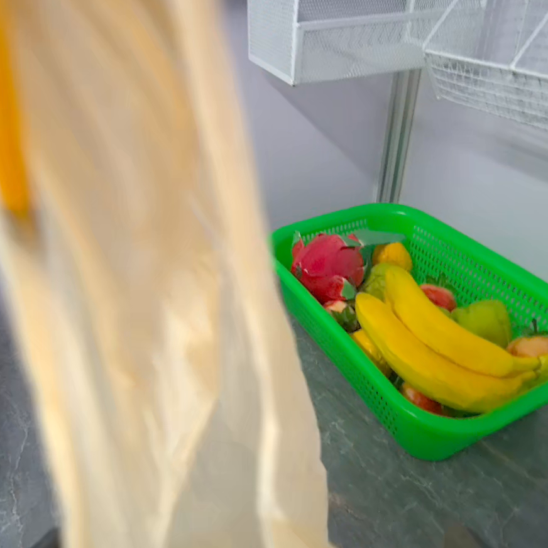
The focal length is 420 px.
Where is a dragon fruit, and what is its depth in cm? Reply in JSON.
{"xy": [329, 264], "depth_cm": 55.3}
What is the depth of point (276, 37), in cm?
49.6
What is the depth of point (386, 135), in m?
0.761
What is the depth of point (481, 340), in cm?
40.3
